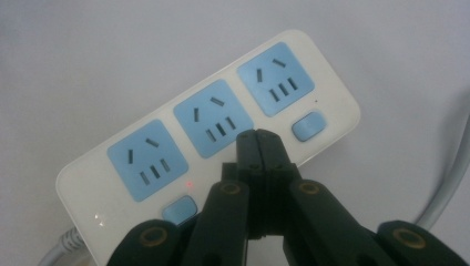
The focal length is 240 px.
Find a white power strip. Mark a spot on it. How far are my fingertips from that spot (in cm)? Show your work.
Where the fingertips would meet: pixel (253, 146), depth ≈ 11.2 cm
White power strip: pixel (142, 178), depth ≈ 12.9 cm
Ahead = object depth - fingertip depth = 12.9 - 11.2 = 1.7 cm
Right of the fingertips ≈ -5.8 cm
Down from the fingertips ≈ 1.8 cm
Total distance = sqrt(ahead^2 + right^2 + down^2) = sqrt(1.7^2 + (-5.8)^2 + 1.8^2) = 6.3 cm
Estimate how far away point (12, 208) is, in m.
0.15
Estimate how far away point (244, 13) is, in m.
0.17
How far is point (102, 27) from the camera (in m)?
0.17
